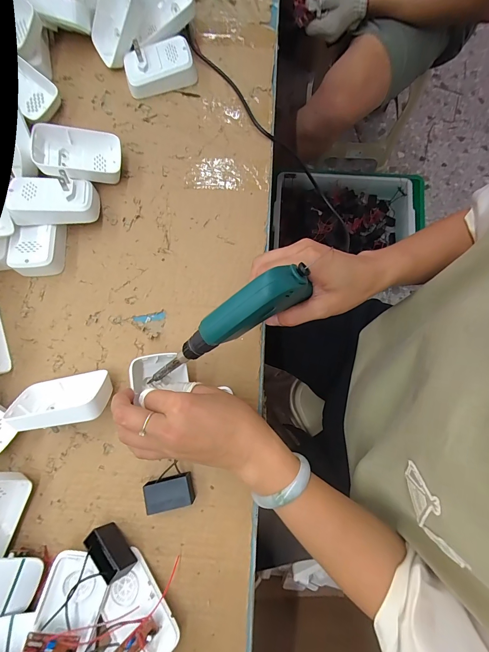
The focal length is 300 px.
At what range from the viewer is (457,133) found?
1233mm

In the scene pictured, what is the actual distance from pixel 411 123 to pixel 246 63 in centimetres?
115.1

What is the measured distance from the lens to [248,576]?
12.32 inches

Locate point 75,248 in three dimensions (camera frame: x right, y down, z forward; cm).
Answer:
(-21.4, -9.8, 38.0)

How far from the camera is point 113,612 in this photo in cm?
29.7

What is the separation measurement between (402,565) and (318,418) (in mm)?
309

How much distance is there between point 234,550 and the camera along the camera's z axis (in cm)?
31.7

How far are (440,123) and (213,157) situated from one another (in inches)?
53.15

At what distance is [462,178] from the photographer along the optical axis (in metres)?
1.221

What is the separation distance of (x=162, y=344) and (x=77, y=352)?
0.335ft

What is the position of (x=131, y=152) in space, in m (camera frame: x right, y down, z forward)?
(-0.150, -0.231, 0.402)

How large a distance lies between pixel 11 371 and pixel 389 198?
1266 millimetres

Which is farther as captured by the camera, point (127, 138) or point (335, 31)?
point (335, 31)

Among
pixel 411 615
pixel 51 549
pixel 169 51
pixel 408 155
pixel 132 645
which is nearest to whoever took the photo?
pixel 411 615

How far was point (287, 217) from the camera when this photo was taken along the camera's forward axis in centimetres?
112.0

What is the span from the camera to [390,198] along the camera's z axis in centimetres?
113.8

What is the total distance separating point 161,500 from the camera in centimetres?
31.1

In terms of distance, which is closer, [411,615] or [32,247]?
[411,615]

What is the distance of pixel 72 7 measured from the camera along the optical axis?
38.8 centimetres

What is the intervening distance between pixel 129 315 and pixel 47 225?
5.67 inches

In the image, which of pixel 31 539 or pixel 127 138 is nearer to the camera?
pixel 31 539

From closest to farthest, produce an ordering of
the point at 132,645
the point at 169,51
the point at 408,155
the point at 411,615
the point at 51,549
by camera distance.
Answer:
1. the point at 411,615
2. the point at 132,645
3. the point at 51,549
4. the point at 169,51
5. the point at 408,155

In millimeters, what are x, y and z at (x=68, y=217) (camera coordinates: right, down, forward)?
(-209, -129, 359)
